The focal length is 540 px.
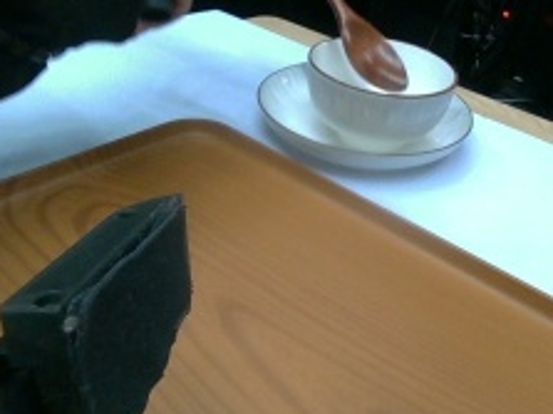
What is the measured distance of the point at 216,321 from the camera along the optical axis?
281 millimetres

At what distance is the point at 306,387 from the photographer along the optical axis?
0.25 m

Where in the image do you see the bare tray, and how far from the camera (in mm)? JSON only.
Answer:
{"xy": [323, 313], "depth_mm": 287}

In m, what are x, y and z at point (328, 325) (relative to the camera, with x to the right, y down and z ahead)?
(0.028, 0.062, 0.280)

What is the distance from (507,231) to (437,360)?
135 millimetres

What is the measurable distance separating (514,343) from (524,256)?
3.25 inches

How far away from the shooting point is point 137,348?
0.08m

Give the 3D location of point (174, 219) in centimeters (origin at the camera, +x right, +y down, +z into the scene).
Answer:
(-1.6, 0.2, 9.3)

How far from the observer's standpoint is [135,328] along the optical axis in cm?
8.1

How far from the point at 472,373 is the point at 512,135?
0.955ft

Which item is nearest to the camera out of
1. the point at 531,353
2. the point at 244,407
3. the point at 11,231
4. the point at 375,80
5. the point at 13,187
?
the point at 244,407

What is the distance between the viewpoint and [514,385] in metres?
0.25

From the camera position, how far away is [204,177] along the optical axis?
39.0 cm

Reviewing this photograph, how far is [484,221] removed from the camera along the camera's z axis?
362mm

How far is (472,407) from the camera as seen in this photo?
0.24 meters

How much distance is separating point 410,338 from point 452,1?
1.46 metres

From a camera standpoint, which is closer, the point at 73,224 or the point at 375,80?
the point at 73,224

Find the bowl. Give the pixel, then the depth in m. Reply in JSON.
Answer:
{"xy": [373, 100], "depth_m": 0.365}

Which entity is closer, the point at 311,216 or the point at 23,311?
the point at 23,311
